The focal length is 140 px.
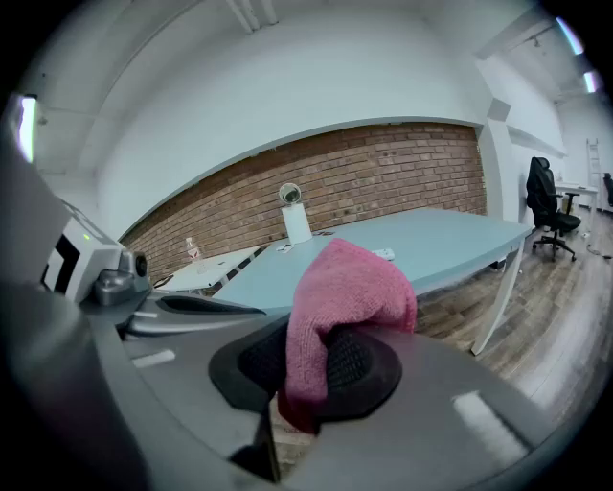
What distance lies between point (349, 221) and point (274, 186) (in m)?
0.60

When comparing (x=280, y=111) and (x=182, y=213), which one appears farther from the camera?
(x=182, y=213)

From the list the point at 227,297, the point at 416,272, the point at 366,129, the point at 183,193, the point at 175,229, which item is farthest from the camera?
the point at 175,229

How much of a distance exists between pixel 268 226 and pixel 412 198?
1.13 m

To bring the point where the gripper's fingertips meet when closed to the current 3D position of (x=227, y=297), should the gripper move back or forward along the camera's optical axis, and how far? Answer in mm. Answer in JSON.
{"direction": "forward", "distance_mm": 288}

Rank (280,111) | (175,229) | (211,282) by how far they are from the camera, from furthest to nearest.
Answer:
(175,229) > (280,111) > (211,282)

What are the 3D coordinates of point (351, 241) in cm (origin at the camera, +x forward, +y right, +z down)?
(62.2, 18.5, -0.2)

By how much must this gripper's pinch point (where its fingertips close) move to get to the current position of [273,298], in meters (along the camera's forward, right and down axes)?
(0.235, -0.082, 0.090)

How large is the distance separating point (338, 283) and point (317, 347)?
0.132ft

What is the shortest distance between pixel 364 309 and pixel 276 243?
0.94 m

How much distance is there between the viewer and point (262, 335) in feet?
0.23

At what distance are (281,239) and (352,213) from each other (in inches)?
22.49

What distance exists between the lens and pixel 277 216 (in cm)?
105.6

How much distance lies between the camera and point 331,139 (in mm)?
887

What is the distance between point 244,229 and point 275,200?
0.35 meters

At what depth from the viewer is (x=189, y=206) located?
43.10 inches

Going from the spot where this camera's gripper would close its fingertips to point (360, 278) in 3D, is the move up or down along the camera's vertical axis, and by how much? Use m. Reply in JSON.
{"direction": "up", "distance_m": 0.030}

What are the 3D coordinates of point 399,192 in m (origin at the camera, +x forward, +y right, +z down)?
(0.936, 0.671, -0.366)

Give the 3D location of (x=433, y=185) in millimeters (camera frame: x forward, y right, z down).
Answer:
(890, 983, -444)

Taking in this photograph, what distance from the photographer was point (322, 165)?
94.0cm

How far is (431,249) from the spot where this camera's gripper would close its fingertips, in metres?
0.43

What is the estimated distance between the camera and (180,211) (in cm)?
111.3

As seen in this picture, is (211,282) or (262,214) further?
(262,214)

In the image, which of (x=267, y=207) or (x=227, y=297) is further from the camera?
(x=267, y=207)

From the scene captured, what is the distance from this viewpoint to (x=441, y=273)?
0.25 metres

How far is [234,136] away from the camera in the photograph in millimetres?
801

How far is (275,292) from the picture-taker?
1.206ft
